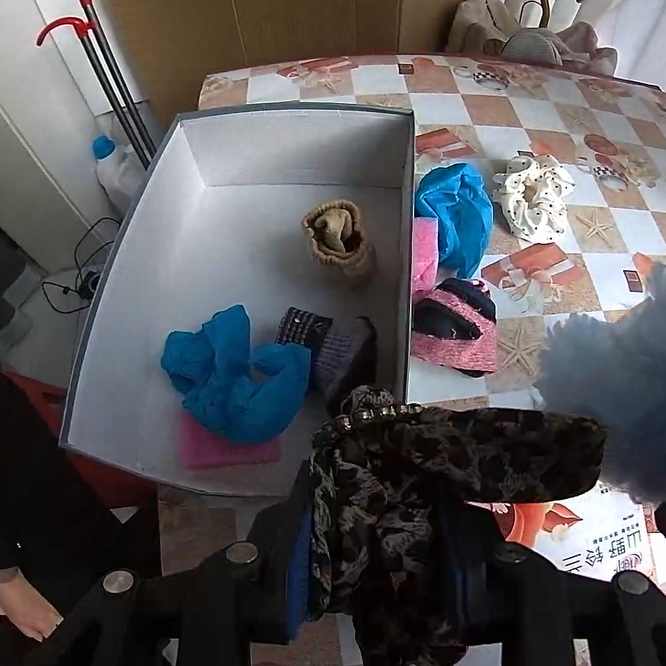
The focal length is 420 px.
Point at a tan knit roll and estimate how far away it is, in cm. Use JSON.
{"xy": [341, 239], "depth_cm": 28.6}
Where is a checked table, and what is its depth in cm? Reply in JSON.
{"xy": [622, 259], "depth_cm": 36.3}
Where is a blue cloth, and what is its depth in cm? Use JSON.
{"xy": [235, 375], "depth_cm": 25.9}
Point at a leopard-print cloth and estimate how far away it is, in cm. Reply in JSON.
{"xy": [405, 504], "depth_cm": 9.8}
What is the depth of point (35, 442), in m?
0.417
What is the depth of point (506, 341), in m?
0.330
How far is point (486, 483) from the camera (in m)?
0.095
